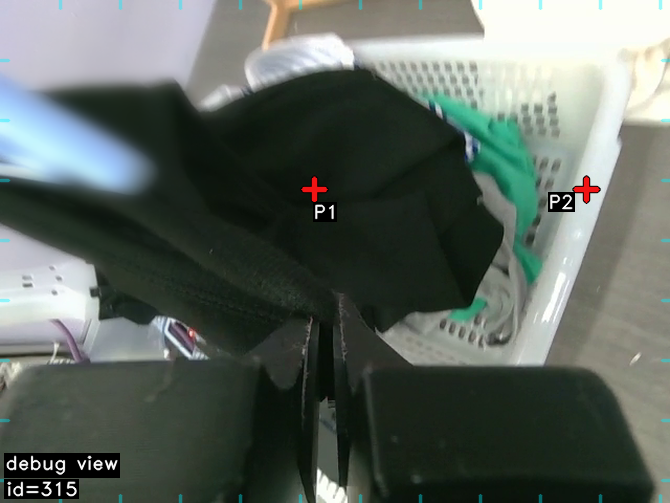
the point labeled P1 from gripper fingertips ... 13.0 cm
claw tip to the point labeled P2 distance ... 17.4 cm
